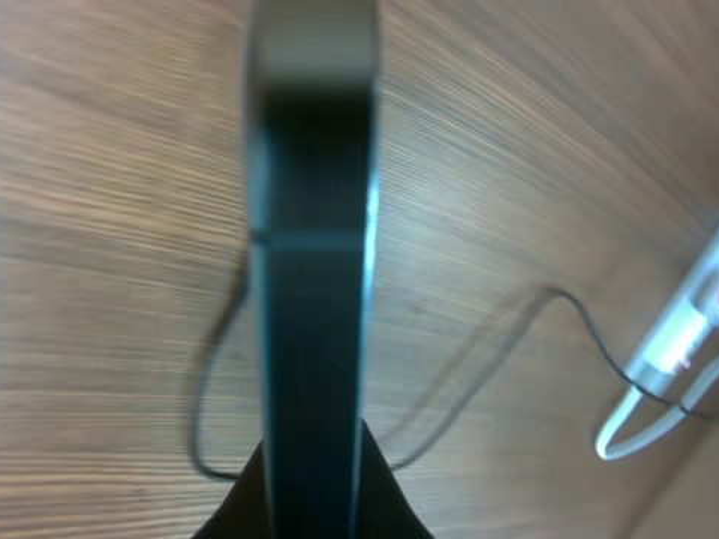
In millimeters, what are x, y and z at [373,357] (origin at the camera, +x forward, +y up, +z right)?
(325, -58, 9)

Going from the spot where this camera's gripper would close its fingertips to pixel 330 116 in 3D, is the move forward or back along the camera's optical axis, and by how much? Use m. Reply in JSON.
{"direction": "back", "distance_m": 0.054}

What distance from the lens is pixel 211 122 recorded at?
206mm

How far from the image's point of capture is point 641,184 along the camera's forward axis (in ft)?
1.31

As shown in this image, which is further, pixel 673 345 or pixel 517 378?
pixel 673 345

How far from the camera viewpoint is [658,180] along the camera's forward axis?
1.340 ft

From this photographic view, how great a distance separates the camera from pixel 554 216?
35.9cm

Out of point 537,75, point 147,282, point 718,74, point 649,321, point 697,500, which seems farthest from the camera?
point 697,500

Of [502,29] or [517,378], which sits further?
[517,378]

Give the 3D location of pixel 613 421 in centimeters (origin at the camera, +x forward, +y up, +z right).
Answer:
(58.7, -17.7, 29.4)

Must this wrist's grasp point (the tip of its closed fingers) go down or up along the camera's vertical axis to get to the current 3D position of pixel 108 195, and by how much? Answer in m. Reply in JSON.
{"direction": "up", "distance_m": 0.065}

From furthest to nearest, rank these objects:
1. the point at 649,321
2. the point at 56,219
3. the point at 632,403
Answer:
the point at 632,403 → the point at 649,321 → the point at 56,219

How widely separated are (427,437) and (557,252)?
18.0 centimetres

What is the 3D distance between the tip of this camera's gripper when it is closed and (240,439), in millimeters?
224

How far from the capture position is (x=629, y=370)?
546mm

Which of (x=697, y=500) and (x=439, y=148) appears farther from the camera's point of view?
(x=697, y=500)

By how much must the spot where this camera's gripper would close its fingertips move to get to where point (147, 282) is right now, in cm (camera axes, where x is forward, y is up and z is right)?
(12.7, 2.8, -9.1)

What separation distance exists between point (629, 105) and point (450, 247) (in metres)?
0.16

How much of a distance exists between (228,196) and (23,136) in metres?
0.09

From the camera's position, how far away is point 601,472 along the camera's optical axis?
65.2 centimetres

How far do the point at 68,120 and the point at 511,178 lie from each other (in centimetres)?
25.1

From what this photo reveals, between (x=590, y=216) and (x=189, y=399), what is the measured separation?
0.32 m

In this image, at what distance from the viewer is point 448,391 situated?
388 millimetres

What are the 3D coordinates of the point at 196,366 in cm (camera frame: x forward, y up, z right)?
(25.6, -5.2, -8.8)

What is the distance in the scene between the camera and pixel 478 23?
25.5 centimetres

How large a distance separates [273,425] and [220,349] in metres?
0.22

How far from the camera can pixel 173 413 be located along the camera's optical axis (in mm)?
262
